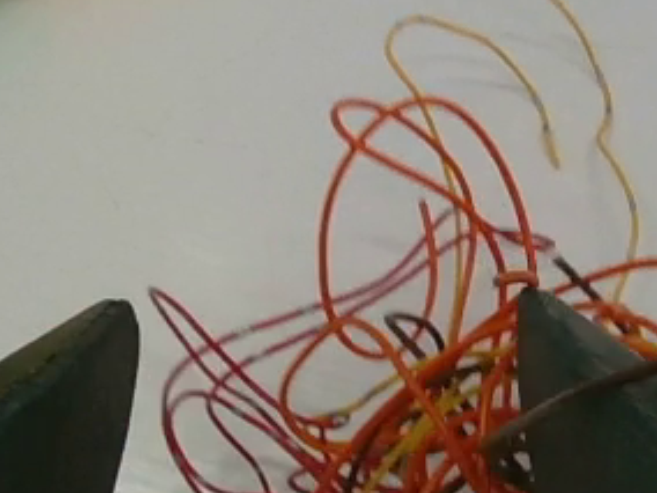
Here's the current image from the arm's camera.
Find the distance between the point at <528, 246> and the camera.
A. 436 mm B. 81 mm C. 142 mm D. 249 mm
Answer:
D
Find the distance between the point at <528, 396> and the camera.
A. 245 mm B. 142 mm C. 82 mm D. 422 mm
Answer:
B
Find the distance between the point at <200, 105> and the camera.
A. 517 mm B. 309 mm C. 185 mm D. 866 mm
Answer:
B
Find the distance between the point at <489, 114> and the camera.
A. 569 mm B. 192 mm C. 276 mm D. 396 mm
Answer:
C
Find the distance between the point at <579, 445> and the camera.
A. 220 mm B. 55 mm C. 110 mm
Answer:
C
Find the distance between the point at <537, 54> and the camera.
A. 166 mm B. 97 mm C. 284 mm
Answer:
C
